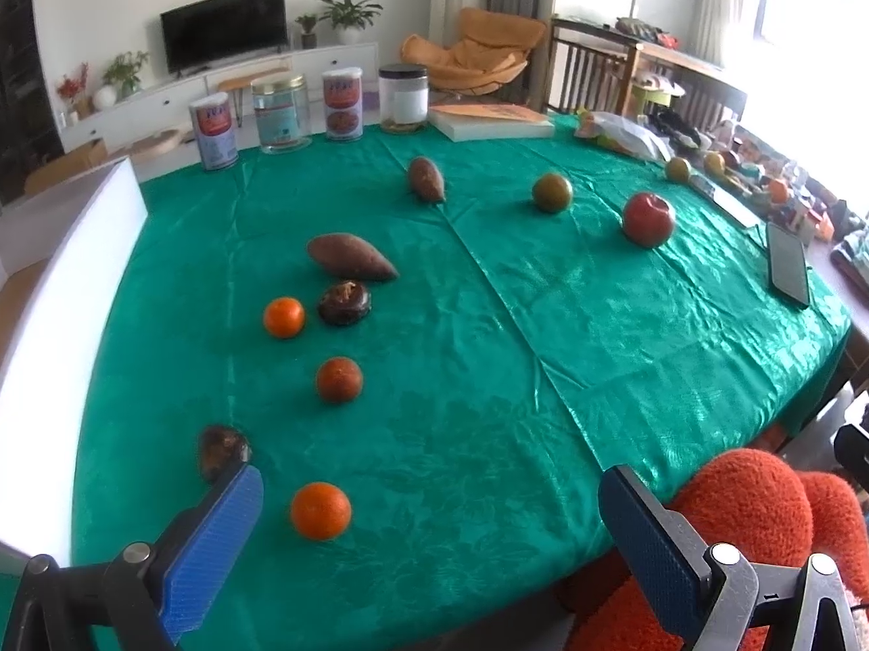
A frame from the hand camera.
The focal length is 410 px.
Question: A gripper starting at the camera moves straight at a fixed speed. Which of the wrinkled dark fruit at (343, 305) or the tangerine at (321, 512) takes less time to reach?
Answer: the tangerine

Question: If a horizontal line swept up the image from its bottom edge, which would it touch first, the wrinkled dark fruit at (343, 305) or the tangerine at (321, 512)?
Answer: the tangerine

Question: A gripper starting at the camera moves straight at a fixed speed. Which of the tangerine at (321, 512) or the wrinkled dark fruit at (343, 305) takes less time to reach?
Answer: the tangerine

